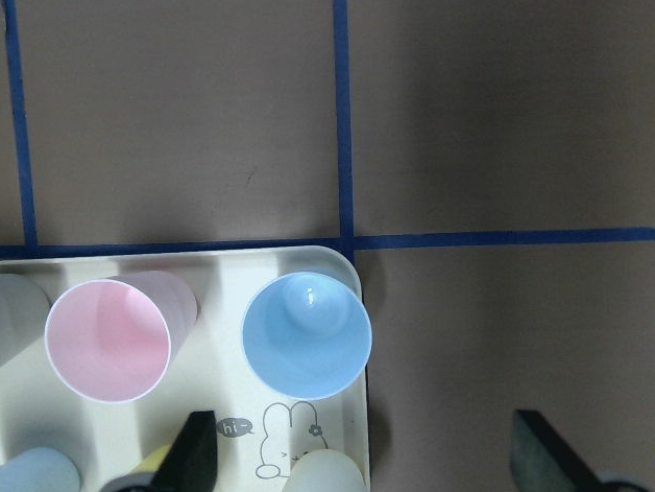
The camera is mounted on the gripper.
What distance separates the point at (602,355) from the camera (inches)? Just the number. 14.1
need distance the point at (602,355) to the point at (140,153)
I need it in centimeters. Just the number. 37.4
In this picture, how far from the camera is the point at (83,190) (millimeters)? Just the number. 361
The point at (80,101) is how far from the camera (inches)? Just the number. 13.9
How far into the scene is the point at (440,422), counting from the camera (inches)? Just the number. 14.7
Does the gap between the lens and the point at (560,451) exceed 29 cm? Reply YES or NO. NO
